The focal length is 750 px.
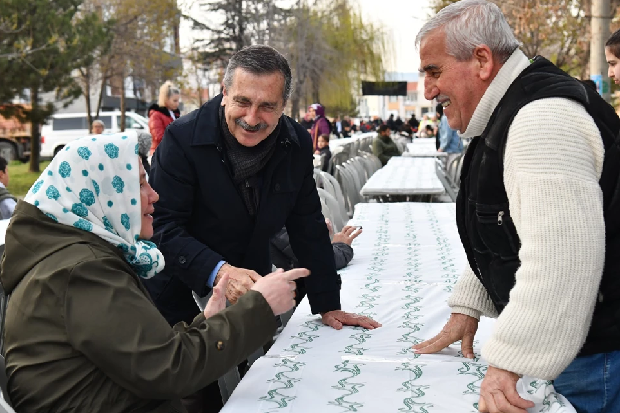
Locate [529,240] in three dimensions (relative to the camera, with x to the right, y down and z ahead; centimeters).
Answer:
(51, 8, 171)

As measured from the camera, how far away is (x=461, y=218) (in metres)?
2.18

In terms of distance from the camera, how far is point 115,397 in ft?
6.14

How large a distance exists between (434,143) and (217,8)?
70.1ft

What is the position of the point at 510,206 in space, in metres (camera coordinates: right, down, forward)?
(0.49, 0.00, 1.82)

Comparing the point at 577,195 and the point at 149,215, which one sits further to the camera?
the point at 149,215

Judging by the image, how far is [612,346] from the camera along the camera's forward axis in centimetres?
188

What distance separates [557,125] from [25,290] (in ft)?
4.45

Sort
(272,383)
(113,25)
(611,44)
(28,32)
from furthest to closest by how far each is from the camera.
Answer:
(113,25) → (28,32) → (611,44) → (272,383)

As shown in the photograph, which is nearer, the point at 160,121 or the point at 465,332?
the point at 465,332

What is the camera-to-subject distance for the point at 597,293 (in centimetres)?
172

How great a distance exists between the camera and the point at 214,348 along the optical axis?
195 cm

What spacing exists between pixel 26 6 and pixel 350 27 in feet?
81.5

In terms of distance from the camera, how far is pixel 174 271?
2.88 metres

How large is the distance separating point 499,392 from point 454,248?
8.76ft

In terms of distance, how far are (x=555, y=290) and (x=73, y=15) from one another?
21995 millimetres

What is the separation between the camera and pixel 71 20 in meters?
21.7

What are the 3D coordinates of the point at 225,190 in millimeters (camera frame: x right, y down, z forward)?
(-337, -63, 2975)

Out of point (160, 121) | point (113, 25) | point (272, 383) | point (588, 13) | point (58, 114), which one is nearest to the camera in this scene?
point (272, 383)

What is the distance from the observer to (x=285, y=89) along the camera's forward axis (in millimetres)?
2885

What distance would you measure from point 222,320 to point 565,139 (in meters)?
1.00

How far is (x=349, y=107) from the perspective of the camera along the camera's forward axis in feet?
173

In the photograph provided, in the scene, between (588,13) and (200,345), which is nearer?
(200,345)
